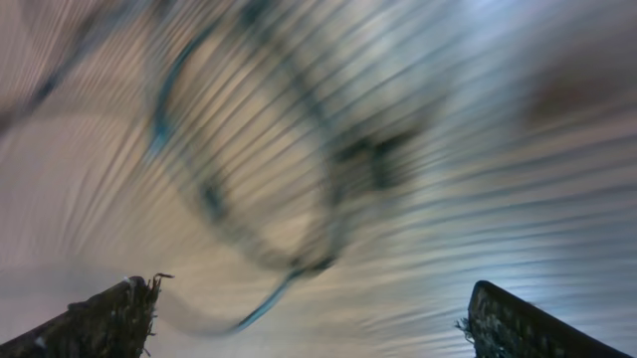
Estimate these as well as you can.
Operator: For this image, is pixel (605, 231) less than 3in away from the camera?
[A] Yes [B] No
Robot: B
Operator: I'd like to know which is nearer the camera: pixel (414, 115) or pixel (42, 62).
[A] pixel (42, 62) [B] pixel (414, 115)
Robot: B
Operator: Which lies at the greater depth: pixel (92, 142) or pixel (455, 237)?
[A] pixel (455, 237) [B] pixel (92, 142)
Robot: B
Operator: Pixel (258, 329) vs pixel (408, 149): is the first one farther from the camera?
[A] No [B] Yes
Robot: B
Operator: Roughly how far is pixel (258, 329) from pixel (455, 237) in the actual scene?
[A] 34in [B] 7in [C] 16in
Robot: B
